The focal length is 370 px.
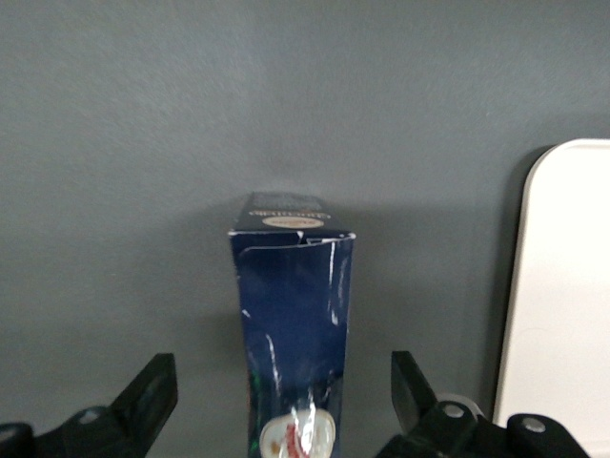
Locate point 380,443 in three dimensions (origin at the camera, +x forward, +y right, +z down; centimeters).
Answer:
(28.2, 5.6, 16.1)

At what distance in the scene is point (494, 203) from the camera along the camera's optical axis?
0.807 ft

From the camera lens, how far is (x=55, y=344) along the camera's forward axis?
24.2 cm

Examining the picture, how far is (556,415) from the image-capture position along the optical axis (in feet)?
0.927

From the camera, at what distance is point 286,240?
4.17 inches

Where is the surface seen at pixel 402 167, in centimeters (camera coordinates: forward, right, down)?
(23.5, 6.1, -4.2)

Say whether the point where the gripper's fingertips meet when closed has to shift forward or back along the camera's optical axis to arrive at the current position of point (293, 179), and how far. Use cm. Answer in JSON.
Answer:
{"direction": "forward", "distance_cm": 6.6}

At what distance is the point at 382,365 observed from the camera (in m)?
0.268

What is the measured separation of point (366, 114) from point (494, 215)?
110 millimetres

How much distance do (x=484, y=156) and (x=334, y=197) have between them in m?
0.102

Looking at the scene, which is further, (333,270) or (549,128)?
(549,128)

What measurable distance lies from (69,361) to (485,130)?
0.312 metres

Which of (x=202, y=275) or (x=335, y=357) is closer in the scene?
(x=335, y=357)

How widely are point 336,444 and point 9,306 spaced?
0.226 m

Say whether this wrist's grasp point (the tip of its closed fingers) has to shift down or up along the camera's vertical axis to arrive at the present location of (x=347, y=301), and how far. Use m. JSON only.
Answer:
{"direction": "up", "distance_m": 0.030}

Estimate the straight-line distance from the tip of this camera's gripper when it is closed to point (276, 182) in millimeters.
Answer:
106

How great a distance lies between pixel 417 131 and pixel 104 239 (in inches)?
8.10

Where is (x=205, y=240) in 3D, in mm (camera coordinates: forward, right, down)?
(231, -64, 4)

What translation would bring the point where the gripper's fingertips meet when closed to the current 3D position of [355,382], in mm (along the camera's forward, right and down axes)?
(105, 47, 55)

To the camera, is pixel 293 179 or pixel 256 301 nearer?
pixel 256 301

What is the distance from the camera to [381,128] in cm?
22.9

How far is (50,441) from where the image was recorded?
99 millimetres

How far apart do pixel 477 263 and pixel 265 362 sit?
193mm

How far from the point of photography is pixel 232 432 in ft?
0.885

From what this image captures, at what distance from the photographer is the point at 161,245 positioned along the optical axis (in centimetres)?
22.9
